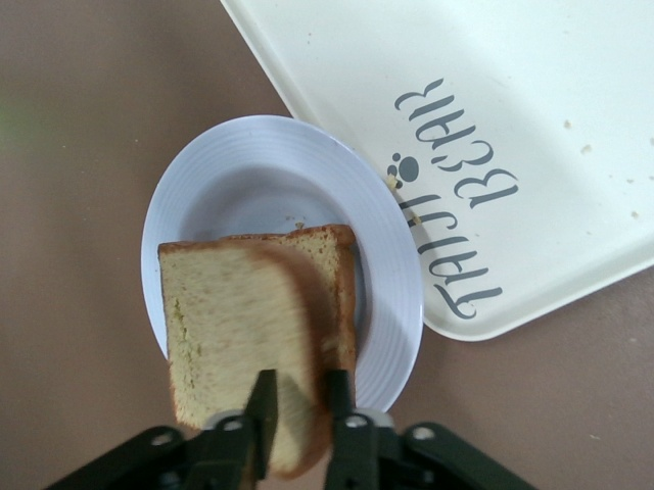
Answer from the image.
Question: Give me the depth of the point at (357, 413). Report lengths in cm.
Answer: 12.1

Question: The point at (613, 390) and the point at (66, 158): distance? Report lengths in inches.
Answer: 18.9

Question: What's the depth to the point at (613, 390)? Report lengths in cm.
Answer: 20.6

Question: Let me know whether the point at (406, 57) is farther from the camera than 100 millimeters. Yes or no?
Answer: Yes

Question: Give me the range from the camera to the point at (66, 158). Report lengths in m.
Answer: 0.391

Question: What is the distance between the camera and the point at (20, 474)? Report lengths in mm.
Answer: 511

